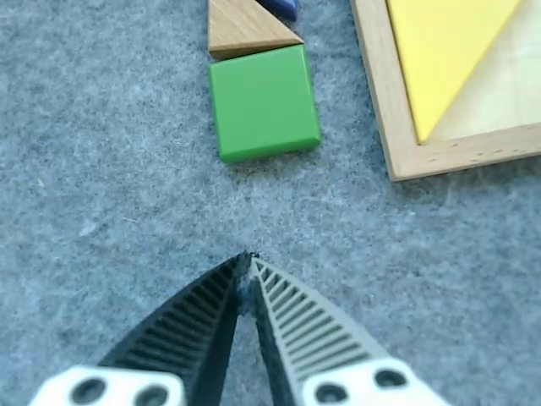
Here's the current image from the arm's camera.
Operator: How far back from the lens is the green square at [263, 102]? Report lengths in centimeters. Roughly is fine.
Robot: 13 centimeters.
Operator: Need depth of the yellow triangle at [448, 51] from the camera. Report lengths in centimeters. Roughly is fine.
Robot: 12 centimeters from the camera.
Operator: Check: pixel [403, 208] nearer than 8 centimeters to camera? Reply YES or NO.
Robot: NO
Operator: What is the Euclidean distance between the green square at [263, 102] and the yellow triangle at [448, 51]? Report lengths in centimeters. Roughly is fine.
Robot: Best guess: 6 centimeters.
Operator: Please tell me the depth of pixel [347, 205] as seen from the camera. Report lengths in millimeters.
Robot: Its depth is about 131 millimeters.
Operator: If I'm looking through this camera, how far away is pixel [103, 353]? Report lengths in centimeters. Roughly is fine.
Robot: Roughly 14 centimeters from the viewpoint.
